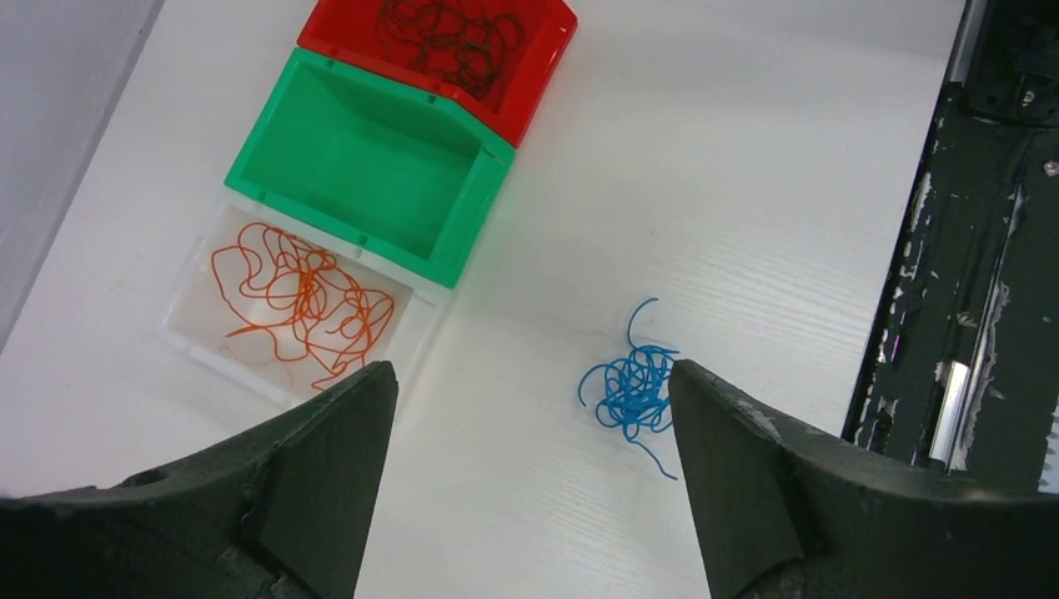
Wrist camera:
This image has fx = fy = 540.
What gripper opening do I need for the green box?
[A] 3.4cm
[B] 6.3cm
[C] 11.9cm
C

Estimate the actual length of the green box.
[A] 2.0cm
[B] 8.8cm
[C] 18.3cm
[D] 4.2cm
C

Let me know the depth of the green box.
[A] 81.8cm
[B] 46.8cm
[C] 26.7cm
B

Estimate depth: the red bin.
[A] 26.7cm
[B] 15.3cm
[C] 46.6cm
C

